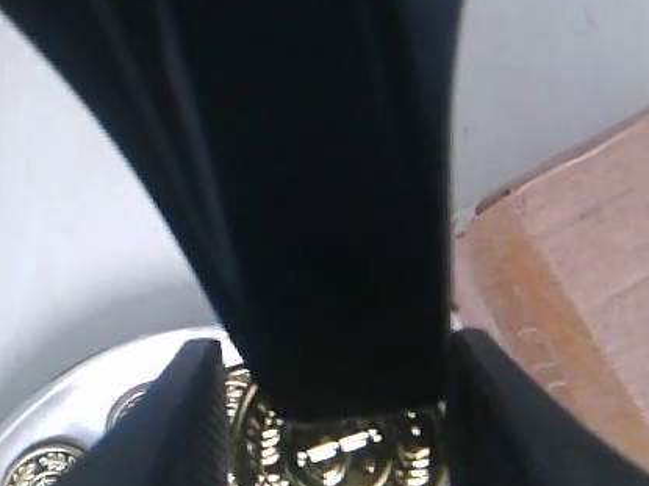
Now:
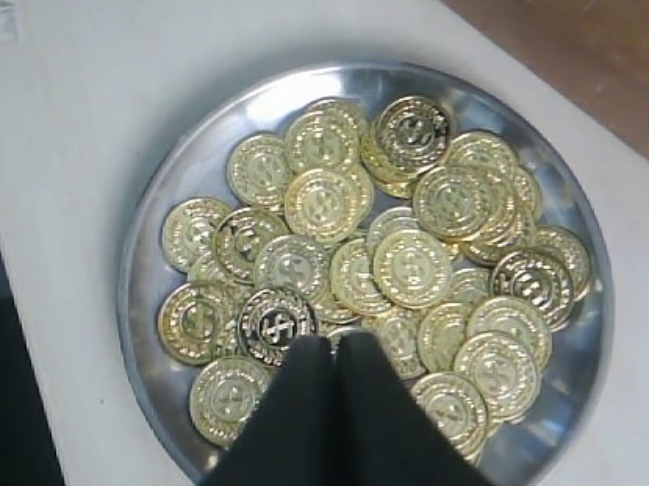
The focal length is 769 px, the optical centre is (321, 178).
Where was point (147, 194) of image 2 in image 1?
[3, 429]
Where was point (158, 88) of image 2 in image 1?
[74, 280]
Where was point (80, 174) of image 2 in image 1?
out of view
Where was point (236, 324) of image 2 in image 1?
out of view
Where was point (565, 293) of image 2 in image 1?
out of view
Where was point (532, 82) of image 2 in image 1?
hidden
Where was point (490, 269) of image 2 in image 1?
out of view
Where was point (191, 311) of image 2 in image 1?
out of view
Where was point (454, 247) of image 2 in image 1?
out of view
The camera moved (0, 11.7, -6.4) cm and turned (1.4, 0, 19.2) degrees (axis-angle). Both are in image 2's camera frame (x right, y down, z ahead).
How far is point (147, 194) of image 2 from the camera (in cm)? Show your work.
Match in image 1: (3, 429)
Lens distortion: small
Without the rotation = (3, 429) rotated by (-1.4, 0, -19.2) degrees = (104, 542)
Shift in y = 542 − 194 = 348 px
Pixels from centre = 542 − 178 = 364 px
Depth = (focal length × move down − pixels from centre × move ahead) ÷ shift = (769 × 11.7 − 364 × (-6.4)) ÷ 348 = (8997.3 − (-2329.6)) ÷ 348 = 11326.9 ÷ 348 = 32.5 cm
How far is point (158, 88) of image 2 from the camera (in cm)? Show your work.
Match in image 1: (74, 280)
Lens distortion: small
Without the rotation = (74, 280) rotated by (-1.4, 0, -19.2) degrees = (123, 375)
Shift in y = 375 − 88 = 287 px
Pixels from centre = 375 − 178 = 197 px
Depth = (focal length × move down − pixels from centre × move ahead) ÷ shift = (769 × 11.7 − 197 × (-6.4)) ÷ 287 = (8997.3 − (-1260.8)) ÷ 287 = 10258.1 ÷ 287 = 35.7 cm
